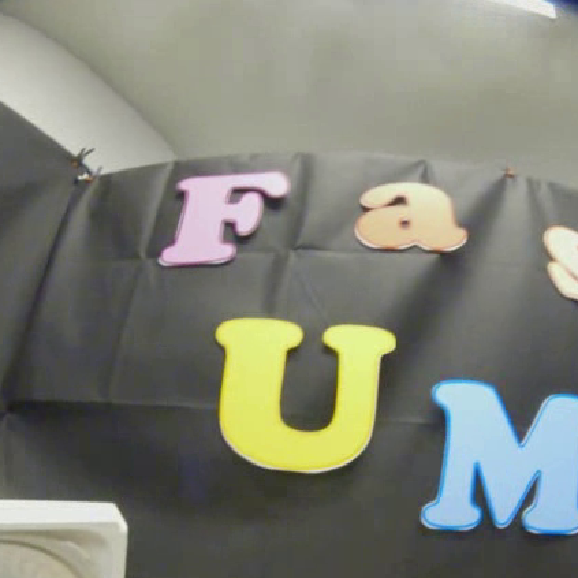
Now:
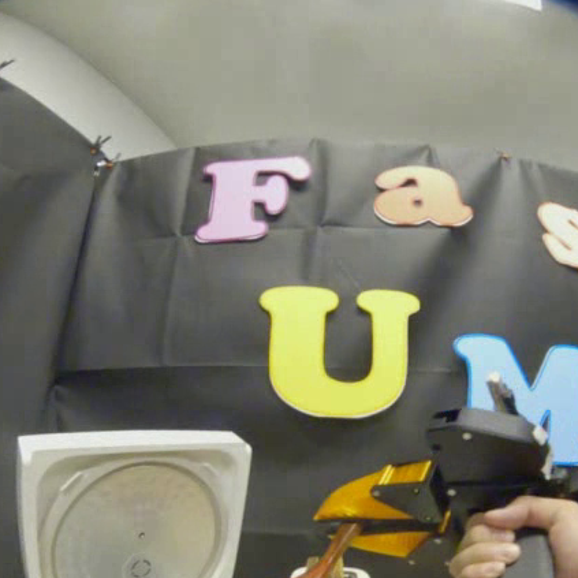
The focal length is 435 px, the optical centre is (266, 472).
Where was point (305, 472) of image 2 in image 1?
[255, 528]
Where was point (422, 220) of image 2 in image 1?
[408, 244]
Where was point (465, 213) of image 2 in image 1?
[458, 237]
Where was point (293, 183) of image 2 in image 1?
[268, 201]
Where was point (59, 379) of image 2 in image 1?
[10, 408]
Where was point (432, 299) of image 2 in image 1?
[412, 337]
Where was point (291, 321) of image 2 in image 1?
[247, 359]
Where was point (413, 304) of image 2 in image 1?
[388, 341]
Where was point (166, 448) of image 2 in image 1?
[7, 530]
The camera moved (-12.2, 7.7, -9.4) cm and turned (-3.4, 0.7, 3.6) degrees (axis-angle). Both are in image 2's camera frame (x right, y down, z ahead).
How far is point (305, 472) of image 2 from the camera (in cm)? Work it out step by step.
In image 1: (255, 528)
Lens distortion: too large to triangulate
Depth ≈ 95.8 cm
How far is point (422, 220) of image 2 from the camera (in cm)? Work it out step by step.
In image 1: (408, 244)
Lens distortion: too large to triangulate
Depth ≈ 86.8 cm
